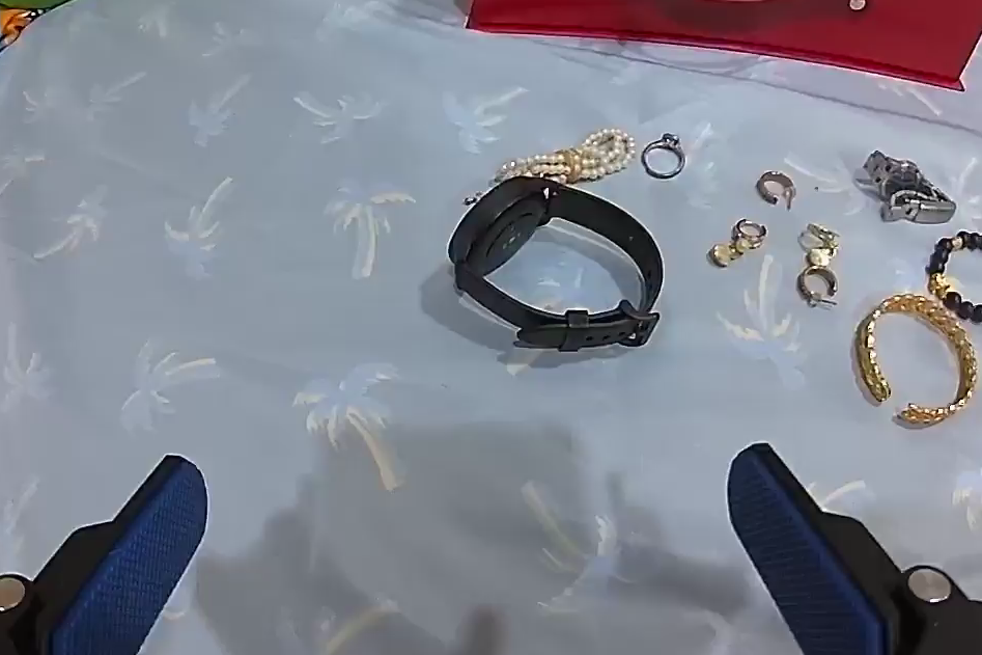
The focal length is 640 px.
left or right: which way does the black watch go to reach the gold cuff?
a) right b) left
a
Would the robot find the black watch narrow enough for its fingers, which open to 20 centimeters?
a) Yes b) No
a
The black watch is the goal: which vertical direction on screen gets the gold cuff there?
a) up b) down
a
